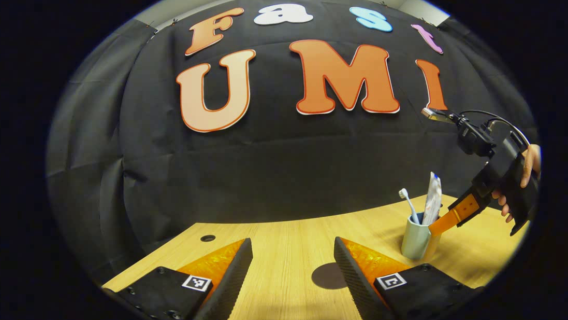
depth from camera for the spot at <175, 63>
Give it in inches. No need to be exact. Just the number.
19
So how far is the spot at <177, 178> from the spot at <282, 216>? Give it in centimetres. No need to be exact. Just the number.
45
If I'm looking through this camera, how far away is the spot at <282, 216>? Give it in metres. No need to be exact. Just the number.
0.59
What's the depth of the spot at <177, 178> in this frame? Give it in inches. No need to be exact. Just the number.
22
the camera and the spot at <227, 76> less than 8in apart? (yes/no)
No
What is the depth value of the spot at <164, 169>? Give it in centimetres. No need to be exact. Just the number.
55
